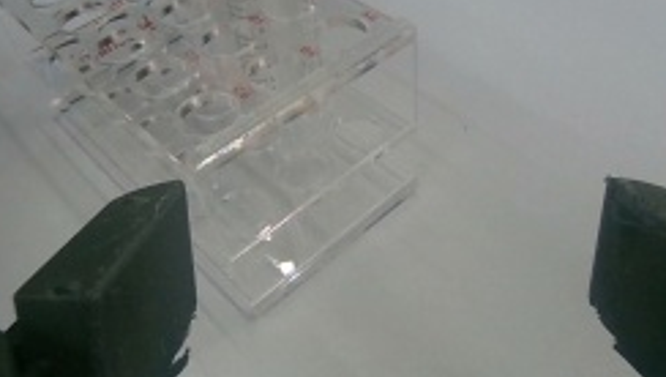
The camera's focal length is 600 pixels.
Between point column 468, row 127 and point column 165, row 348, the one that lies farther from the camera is point column 468, row 127.
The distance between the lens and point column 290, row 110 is 16 cm.
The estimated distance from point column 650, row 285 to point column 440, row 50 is 21 cm.
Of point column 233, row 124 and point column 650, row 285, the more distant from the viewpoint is point column 233, row 124.
